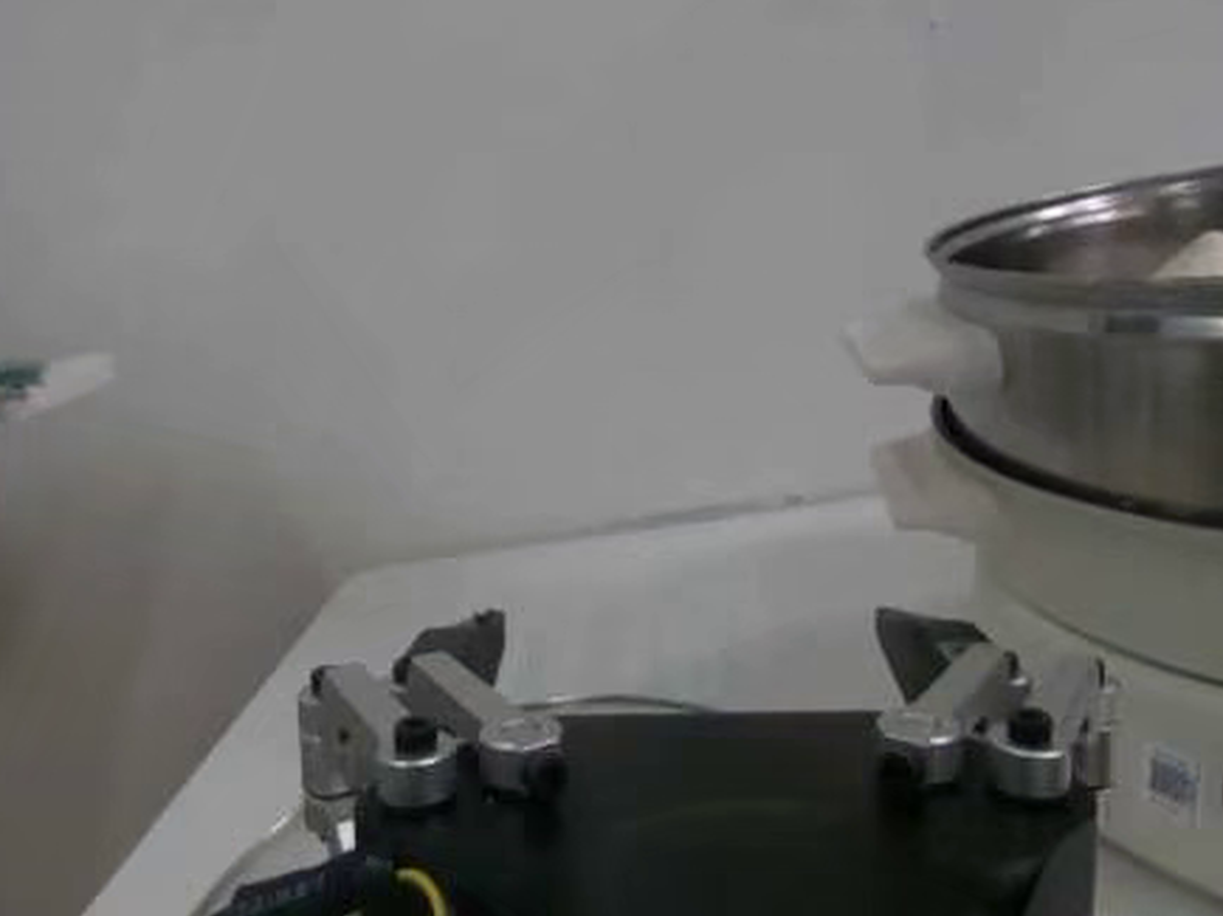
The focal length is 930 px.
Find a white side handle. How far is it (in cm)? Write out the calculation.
Location: (922, 348)
Edge pixels: (846, 346), (996, 346)
Apparent size = 996 − 846 = 150 px
Actual size ≈ 5.6 cm
Depth = focal length × actual size / apparent size = 930 × 5.6 / 150 = 34.7 cm
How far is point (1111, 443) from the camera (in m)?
0.280
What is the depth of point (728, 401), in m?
0.692
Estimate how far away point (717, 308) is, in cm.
67.2
